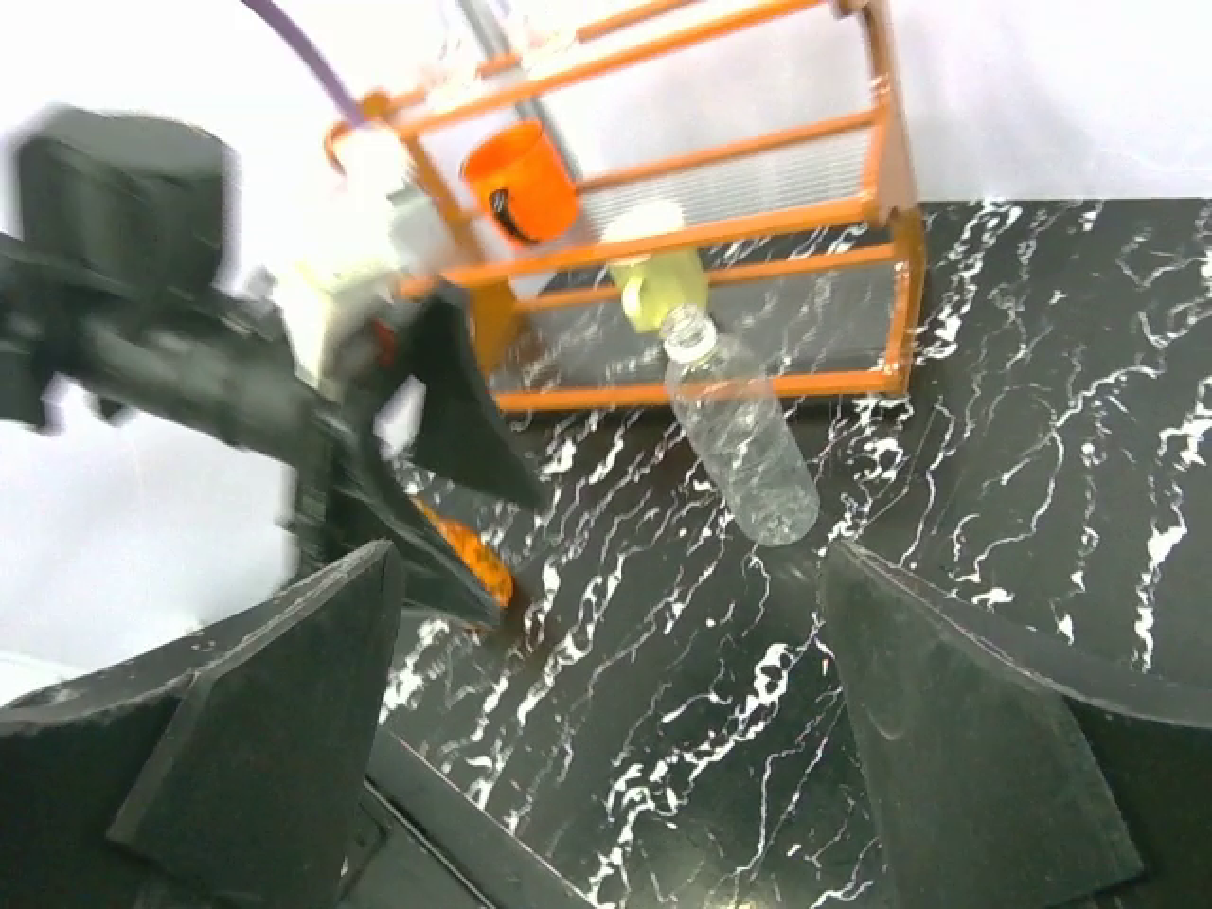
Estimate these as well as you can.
Query: the mug at (521,180), width
[cm]
Result: 8.4 cm.
Query: Estimate the distance between the camera and the mug at (521,180). [cm]
Result: 64.3 cm.
Query: For this image, determine the depth of the rack at (894,190). [cm]
Result: 56.0 cm.
